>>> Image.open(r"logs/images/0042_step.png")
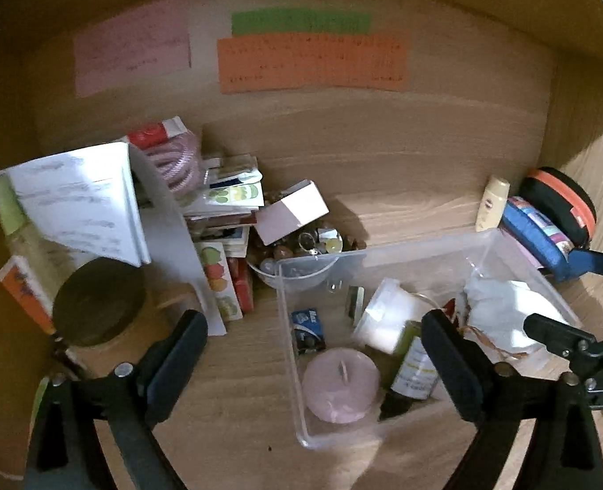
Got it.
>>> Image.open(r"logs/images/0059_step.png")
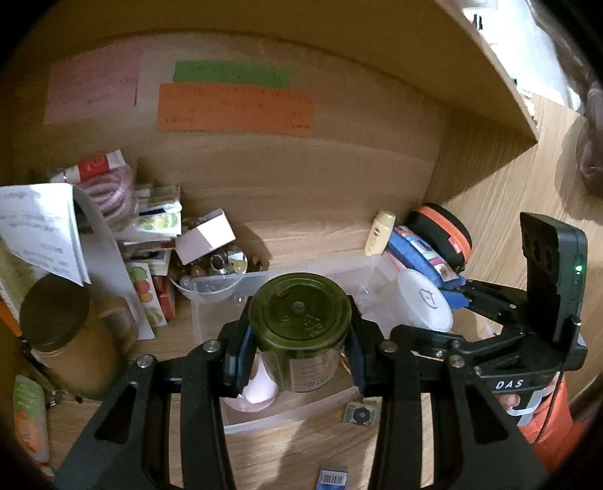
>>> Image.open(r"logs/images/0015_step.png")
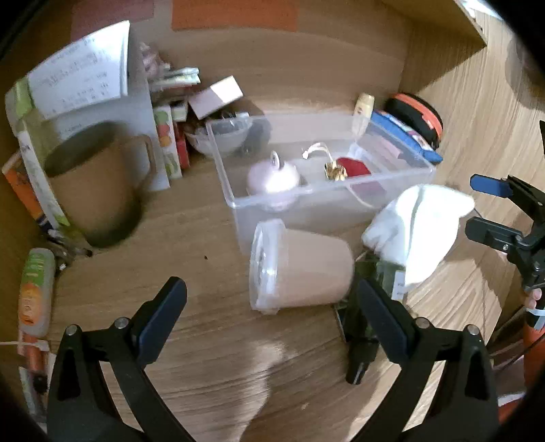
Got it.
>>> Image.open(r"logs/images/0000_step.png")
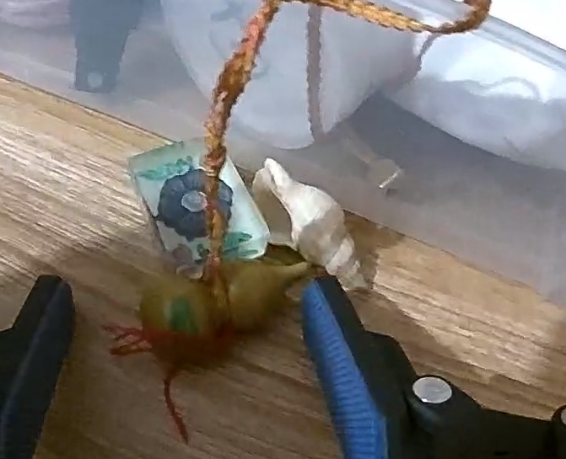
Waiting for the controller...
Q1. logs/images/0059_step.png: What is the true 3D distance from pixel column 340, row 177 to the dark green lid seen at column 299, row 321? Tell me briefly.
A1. roughly 31.6 cm

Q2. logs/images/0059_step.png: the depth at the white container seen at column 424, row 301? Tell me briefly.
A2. 15.4 cm or so.

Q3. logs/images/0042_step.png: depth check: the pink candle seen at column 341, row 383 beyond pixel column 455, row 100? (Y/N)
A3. N.

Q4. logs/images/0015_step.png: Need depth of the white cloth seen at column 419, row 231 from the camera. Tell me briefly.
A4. I'd estimate 13.9 cm.

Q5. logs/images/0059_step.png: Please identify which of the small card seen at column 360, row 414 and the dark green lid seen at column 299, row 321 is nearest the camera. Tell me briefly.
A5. Going with the dark green lid.

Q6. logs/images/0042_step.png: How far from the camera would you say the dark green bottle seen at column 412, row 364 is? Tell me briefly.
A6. Looks like 15.4 cm.

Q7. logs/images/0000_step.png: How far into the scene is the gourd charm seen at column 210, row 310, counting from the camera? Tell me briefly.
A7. Depth: 11.5 cm.

